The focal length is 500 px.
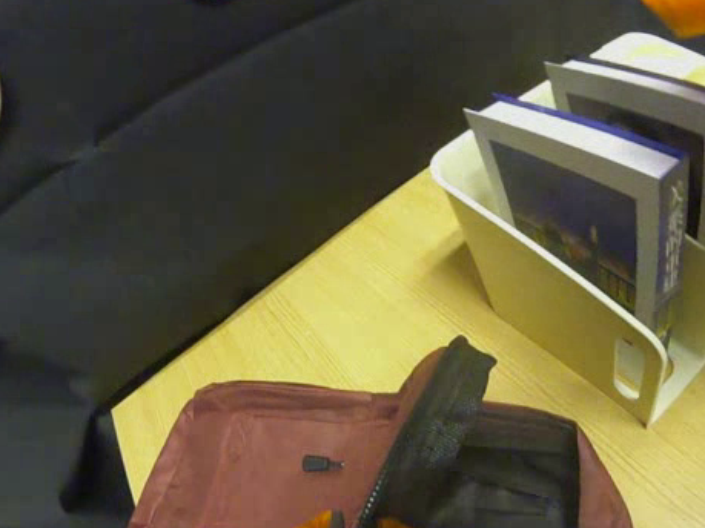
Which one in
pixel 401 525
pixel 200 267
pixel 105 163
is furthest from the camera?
pixel 200 267

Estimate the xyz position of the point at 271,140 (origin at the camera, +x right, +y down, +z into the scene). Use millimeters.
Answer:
(-86, -154, 513)

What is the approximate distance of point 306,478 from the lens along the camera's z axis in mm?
330

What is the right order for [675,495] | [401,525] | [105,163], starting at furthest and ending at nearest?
[105,163], [675,495], [401,525]

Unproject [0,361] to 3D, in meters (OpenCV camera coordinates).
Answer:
(-0.437, 0.123, 0.485)

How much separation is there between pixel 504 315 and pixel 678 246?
9.40 inches

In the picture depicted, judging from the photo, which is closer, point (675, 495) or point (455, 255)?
point (675, 495)

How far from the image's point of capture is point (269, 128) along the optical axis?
0.501m

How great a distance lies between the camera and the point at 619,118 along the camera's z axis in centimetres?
32.4

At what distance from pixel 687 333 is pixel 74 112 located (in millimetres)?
582

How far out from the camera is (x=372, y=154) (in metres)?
0.611

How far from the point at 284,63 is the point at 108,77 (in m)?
0.176

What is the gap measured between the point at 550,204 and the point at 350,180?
329 mm

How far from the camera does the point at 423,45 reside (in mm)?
539

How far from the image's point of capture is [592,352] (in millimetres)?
355

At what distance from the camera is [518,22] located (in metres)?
0.598

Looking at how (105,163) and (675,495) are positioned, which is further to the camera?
(105,163)

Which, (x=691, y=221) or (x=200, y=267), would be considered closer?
(x=691, y=221)

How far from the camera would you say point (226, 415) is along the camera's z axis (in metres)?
0.385

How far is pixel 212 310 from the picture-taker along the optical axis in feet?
2.058

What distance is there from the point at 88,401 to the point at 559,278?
24.47 inches

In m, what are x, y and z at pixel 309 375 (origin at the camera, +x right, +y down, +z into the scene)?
(-0.048, 0.142, 0.539)

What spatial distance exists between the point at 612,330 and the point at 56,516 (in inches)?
24.36
